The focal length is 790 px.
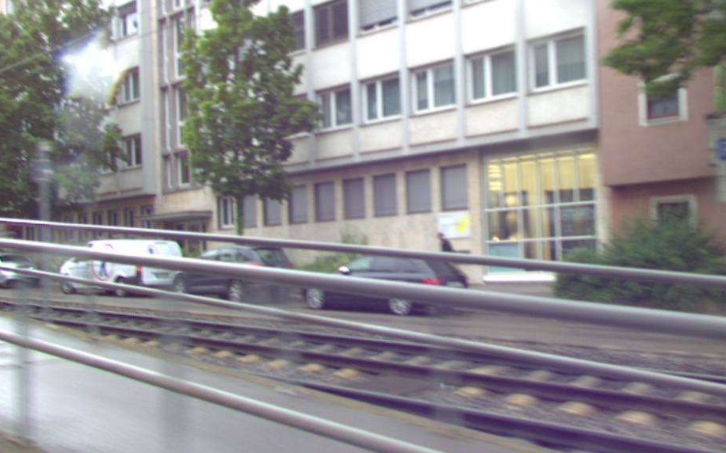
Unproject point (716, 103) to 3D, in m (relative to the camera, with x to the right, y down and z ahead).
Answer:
(8.80, -2.98, 19.41)

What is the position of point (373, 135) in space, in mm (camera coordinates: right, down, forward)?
(374, -3037, 27195)

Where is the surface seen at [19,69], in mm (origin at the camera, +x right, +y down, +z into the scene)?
(-14043, -6250, 33029)

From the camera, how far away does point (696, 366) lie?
958cm

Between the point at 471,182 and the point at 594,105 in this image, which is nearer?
the point at 594,105

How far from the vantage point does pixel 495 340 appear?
1396cm

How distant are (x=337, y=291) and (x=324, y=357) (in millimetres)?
7257

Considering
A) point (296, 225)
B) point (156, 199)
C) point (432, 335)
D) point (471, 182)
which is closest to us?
point (432, 335)

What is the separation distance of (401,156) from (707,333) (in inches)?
518

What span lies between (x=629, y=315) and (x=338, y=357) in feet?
24.9

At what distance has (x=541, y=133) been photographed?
22.7 meters

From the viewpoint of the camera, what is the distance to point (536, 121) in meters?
22.9

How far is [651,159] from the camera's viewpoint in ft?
67.3

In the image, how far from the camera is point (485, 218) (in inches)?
975

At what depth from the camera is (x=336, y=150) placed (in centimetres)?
2842

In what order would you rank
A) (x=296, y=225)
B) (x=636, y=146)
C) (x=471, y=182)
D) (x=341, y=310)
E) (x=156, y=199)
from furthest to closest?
(x=156, y=199) → (x=296, y=225) → (x=471, y=182) → (x=636, y=146) → (x=341, y=310)

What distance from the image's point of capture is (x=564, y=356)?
35.0ft

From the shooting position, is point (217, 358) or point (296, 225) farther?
point (296, 225)

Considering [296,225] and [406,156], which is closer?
[406,156]

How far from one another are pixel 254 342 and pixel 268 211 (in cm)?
1856

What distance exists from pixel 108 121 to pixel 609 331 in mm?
25374

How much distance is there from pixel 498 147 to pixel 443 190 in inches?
112

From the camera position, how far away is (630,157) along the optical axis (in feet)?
68.6
